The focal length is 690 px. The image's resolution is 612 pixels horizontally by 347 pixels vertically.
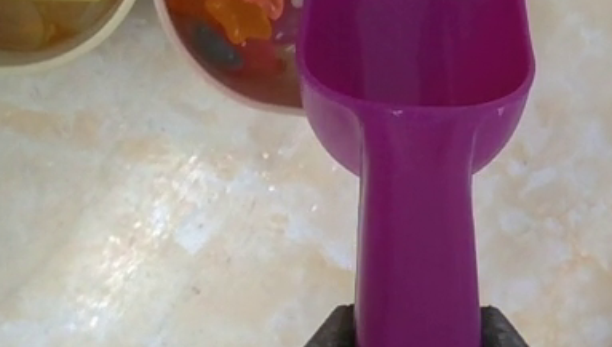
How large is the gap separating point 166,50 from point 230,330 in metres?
0.107

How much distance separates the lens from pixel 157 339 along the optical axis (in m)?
0.270

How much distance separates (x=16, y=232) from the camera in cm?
24.9

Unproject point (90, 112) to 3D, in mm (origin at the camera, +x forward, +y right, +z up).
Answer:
(242, -68, 19)

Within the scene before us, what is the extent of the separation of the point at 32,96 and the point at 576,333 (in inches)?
9.71

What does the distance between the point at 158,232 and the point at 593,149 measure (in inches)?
7.08

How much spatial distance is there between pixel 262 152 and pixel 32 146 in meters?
0.073

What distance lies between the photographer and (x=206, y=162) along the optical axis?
0.835 ft

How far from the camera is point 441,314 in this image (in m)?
0.116

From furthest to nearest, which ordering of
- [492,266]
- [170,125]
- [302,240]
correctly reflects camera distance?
[492,266] → [302,240] → [170,125]

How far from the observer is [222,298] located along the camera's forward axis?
270 millimetres

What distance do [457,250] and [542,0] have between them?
172 millimetres

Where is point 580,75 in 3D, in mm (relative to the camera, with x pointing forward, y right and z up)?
(274, 113, 41)

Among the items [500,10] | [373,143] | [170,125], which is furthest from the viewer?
[170,125]

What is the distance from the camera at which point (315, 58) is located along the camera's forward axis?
0.180 m

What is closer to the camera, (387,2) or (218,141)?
(387,2)

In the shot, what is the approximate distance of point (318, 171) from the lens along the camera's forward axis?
0.864ft

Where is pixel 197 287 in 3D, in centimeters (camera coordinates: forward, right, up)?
(26.7, -3.9, -4.3)

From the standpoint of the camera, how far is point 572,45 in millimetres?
269

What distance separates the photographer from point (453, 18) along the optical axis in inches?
7.61

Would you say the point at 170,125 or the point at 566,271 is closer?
the point at 170,125

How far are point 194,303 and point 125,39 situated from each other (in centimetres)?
9.7

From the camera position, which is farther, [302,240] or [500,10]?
[302,240]
